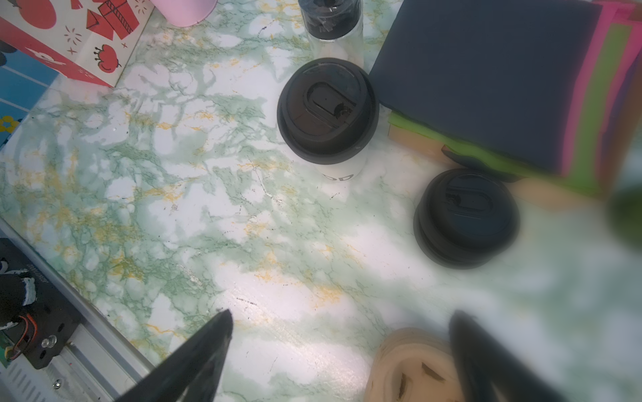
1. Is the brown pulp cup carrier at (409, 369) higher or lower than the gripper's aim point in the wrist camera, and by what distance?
Down by 5 inches
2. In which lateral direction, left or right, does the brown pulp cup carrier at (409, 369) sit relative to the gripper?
Right
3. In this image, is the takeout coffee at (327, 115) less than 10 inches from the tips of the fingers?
Yep
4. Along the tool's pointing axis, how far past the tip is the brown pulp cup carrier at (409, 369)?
Approx. 2 inches
